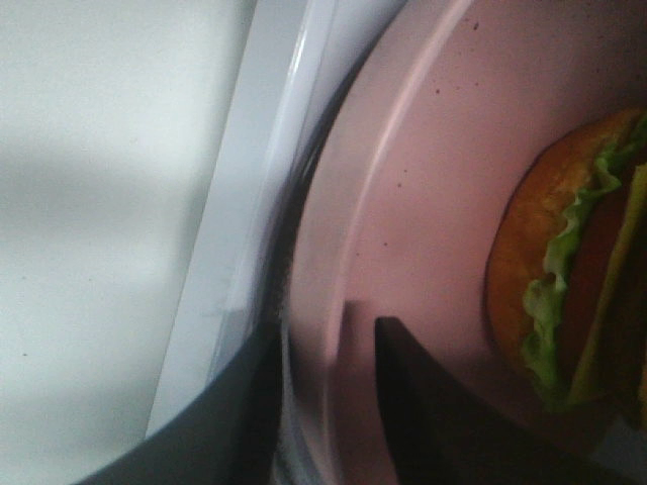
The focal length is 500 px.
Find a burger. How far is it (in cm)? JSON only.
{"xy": [567, 272], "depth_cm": 16.5}
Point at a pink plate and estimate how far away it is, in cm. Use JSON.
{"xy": [468, 86], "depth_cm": 15.6}
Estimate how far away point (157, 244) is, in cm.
17.1
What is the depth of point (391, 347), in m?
0.103
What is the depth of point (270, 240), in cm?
13.2
